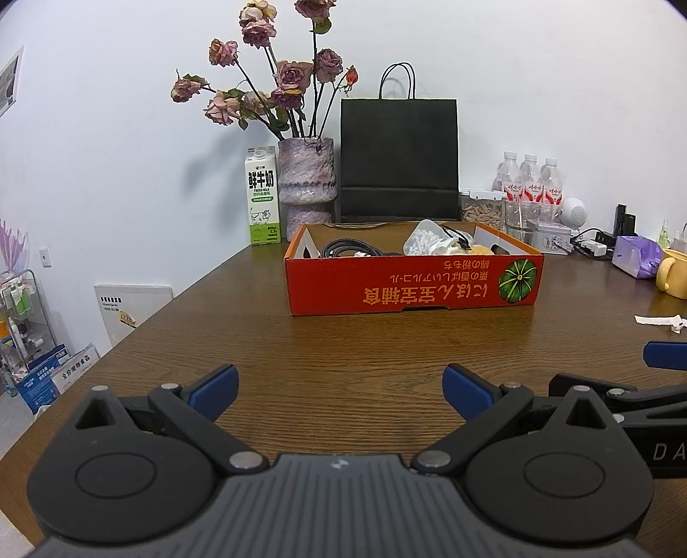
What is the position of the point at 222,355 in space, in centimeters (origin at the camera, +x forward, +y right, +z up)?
(30.1, -11.8, -6.8)

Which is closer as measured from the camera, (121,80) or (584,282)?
(584,282)

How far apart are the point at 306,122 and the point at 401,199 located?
29.9 cm

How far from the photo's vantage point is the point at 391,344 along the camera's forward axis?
31.5 centimetres

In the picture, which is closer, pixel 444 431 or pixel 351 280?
pixel 444 431

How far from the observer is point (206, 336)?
338mm

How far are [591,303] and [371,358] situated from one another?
357 mm

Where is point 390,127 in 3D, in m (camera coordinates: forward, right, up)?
(0.615, 0.106, 0.339)

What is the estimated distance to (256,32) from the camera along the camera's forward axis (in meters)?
0.426

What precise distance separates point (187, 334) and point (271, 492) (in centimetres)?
33.8

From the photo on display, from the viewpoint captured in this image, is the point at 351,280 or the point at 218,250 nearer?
the point at 351,280

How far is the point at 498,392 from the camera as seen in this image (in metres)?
0.098

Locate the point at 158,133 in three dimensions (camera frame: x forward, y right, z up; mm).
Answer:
(771, -548, 464)

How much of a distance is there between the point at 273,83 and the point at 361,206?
1.343 ft

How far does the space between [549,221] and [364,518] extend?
833mm

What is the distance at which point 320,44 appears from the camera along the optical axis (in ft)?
2.097

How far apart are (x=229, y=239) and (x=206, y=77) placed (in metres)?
0.485

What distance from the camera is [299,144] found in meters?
0.631

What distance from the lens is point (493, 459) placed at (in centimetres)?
5.5

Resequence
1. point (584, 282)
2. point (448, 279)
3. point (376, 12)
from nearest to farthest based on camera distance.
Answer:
1. point (448, 279)
2. point (584, 282)
3. point (376, 12)

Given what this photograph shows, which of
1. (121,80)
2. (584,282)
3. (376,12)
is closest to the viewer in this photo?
(584,282)

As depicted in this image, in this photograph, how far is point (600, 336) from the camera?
28.8 centimetres

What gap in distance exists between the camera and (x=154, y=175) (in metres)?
0.819
